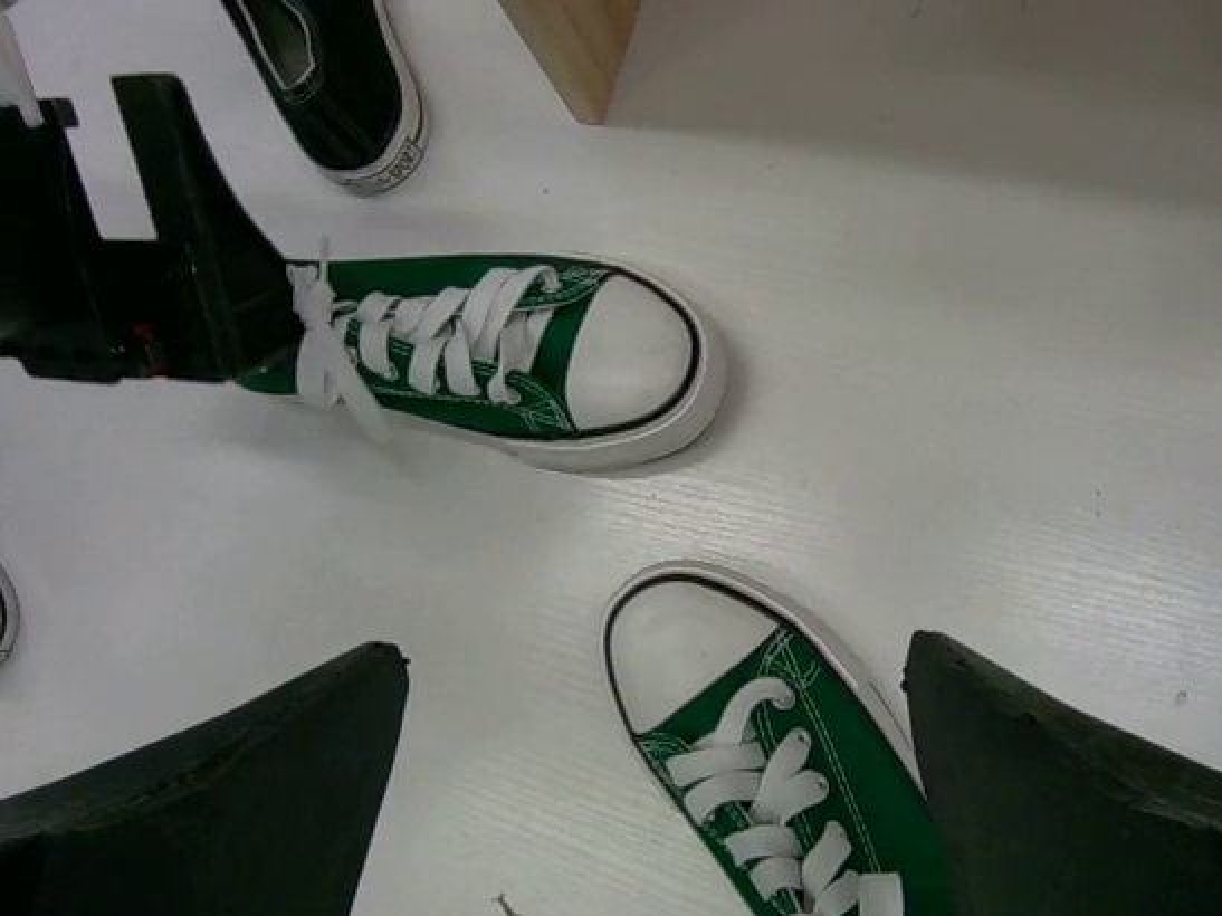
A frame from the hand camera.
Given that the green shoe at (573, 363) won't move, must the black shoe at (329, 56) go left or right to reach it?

Right.

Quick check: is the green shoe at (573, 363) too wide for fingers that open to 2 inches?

Yep.

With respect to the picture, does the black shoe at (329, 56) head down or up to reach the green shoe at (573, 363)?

Down.

